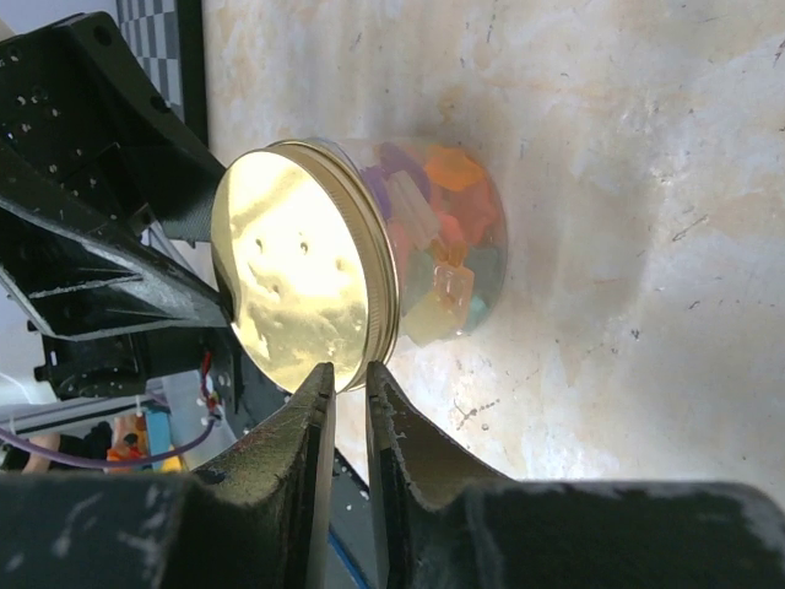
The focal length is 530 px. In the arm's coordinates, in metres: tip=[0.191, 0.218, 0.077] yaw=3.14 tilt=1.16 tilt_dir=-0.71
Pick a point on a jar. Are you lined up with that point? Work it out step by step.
Jar: at (358, 223)
Going straight down, the gripper lands at: (522, 336)
Error right in the image ≈ -0.003 m
Error up in the image ≈ 0.040 m
Image right, in the arm's axes = (cos(yaw), sin(yaw)) = (cos(3.14), sin(3.14)) = (-1.000, 0.002)
Image up, in the arm's axes = (-sin(yaw), cos(yaw)) = (-0.002, -1.000)
Move = error right · image right + error up · image up = -0.003 · (-1.000, 0.002) + 0.040 · (-0.002, -1.000) = (0.003, -0.040) m
New position = tip + move = (0.191, 0.218) + (0.003, -0.040) = (0.194, 0.178) m
Length of the move = √(0.003² + (-0.040)²) = 0.040 m
Lined up (within 0.02 m)? 0.040 ≥ 0.02, so no
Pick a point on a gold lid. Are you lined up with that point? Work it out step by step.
Gold lid: at (301, 244)
Going straight down, the gripper lands at: (522, 336)
Error right in the image ≈ -0.022 m
Error up in the image ≈ 0.033 m
Image right, in the arm's axes = (cos(yaw), sin(yaw)) = (cos(3.14), sin(3.14)) = (-1.000, 0.002)
Image up, in the arm's axes = (-sin(yaw), cos(yaw)) = (-0.002, -1.000)
Move = error right · image right + error up · image up = -0.022 · (-1.000, 0.002) + 0.033 · (-0.002, -1.000) = (0.022, -0.033) m
New position = tip + move = (0.191, 0.218) + (0.022, -0.033) = (0.213, 0.185) m
Length of the move = √(0.022² + (-0.033)²) = 0.040 m
Lined up (within 0.02 m)? 0.040 ≥ 0.02, so no
